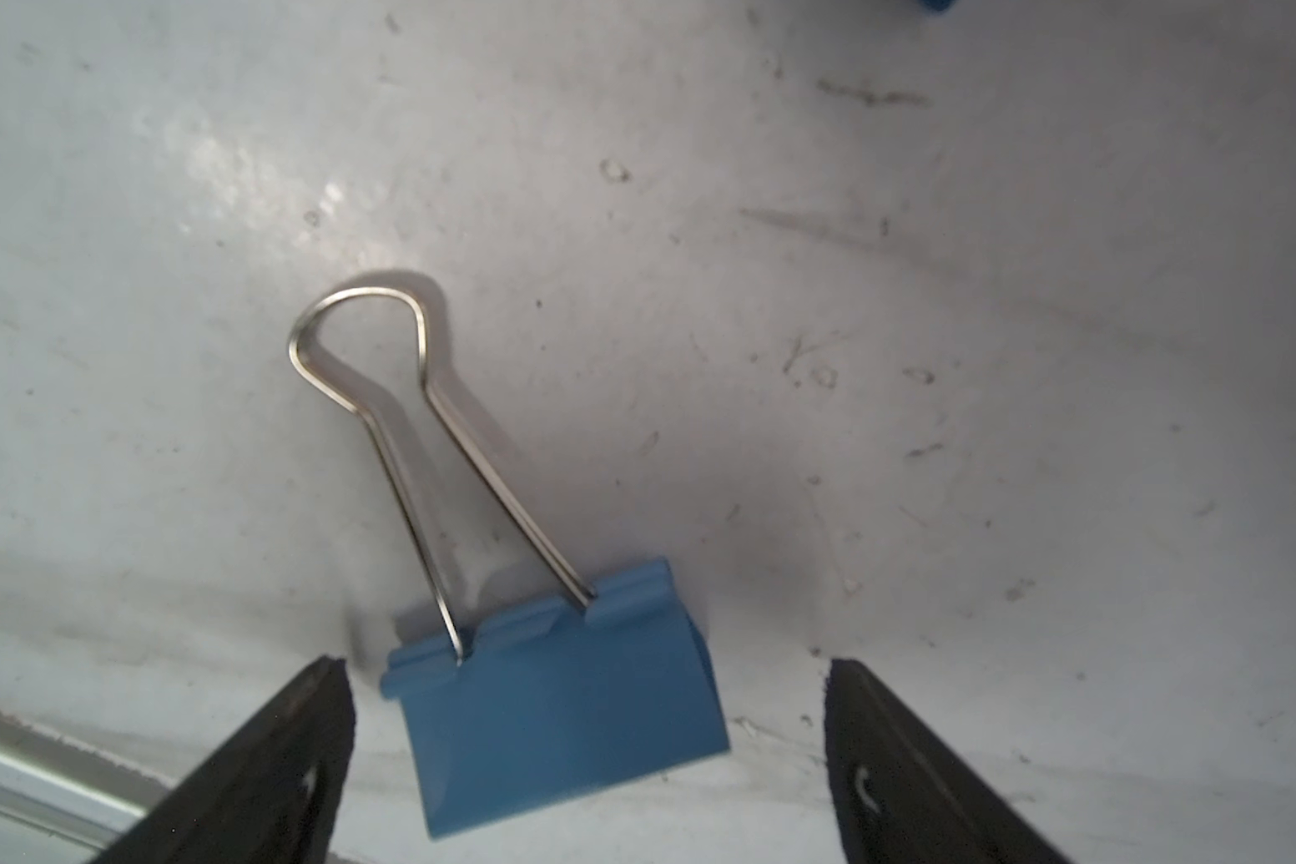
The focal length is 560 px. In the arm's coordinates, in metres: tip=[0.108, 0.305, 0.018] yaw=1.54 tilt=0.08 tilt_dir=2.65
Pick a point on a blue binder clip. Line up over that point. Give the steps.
Blue binder clip: pixel (572, 702)
Going straight down, the gripper lands at: (593, 691)
Offset right in the picture ≈ -0.004 m
Offset up in the picture ≈ 0.006 m
Picture right, in the arm's axes = (cos(yaw), sin(yaw)) = (cos(1.54), sin(1.54)) = (0.031, 1.000)
Picture up, in the arm's axes = (-sin(yaw), cos(yaw)) = (-1.000, 0.031)
Move = offset right × picture right + offset up × picture up = -0.004 × (0.031, 1.000) + 0.006 × (-1.000, 0.031) = (-0.006, -0.004) m
New position = tip + move = (0.108, 0.305) + (-0.006, -0.004) = (0.102, 0.301) m
Length of the move = √((-0.006)² + (-0.004)²) = 0.007 m
Lined up before the move (within 0.02 m)? 0.007 < 0.02, so yes
